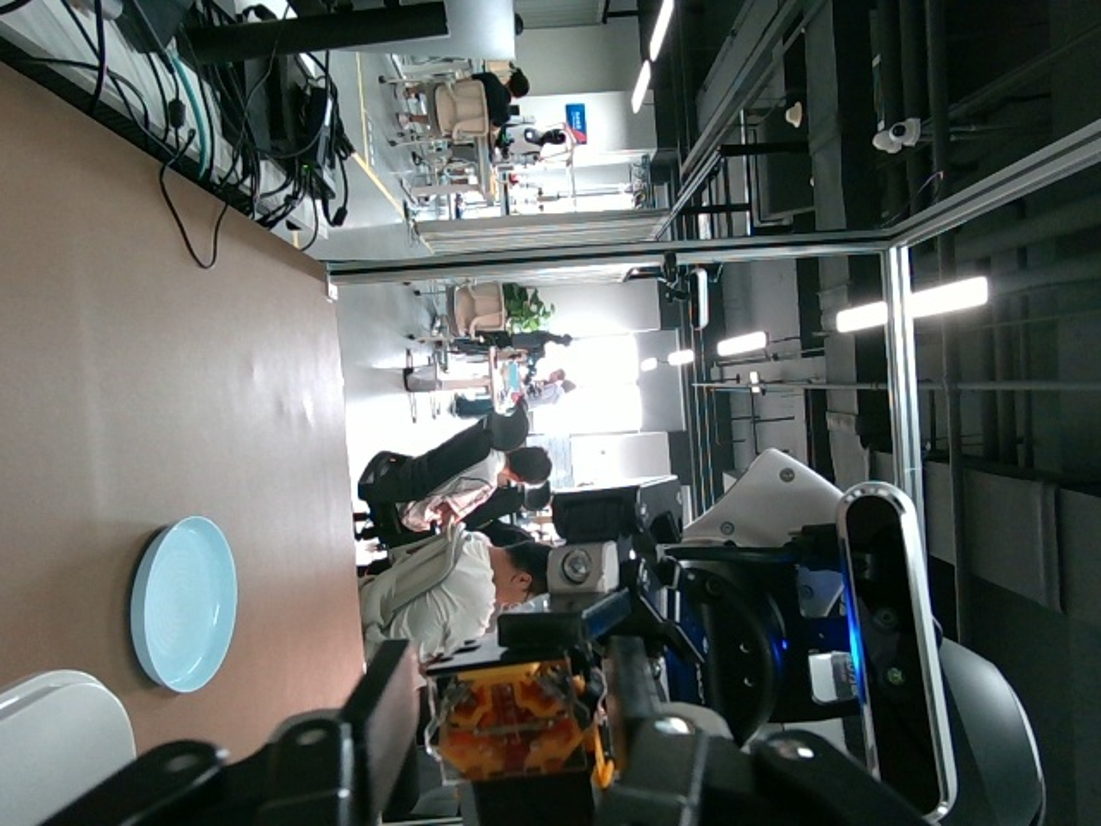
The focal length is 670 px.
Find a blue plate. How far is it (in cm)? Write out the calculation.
Pixel: (184, 585)
Edge pixels: (184, 520), (184, 692)
Span in pixels = 692 - 520 = 172 px
Actual span ≈ 17.9 cm
Distance = focal length · actual span / span in pixels = 670 · 17.9 / 172 = 69.7 cm
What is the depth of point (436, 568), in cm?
234.4
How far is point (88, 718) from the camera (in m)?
0.357
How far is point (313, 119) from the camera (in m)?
1.081
